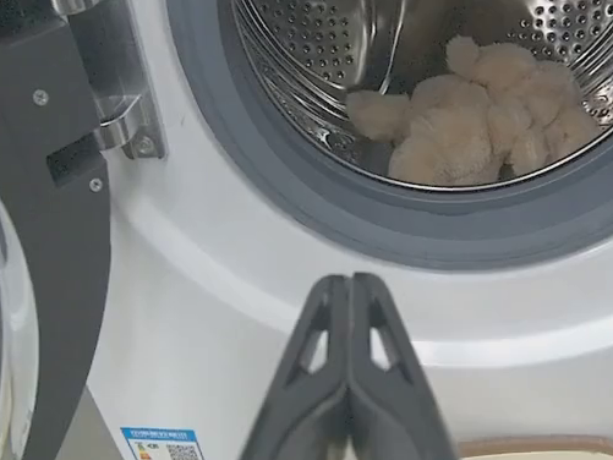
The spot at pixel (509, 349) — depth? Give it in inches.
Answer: 17 in
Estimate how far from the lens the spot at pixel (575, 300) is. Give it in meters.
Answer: 0.41 m
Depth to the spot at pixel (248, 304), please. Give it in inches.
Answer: 17 in
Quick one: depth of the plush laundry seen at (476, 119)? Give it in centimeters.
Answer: 59 cm
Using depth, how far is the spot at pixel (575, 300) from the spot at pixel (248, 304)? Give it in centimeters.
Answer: 24 cm
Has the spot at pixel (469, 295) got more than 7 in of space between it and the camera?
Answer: Yes
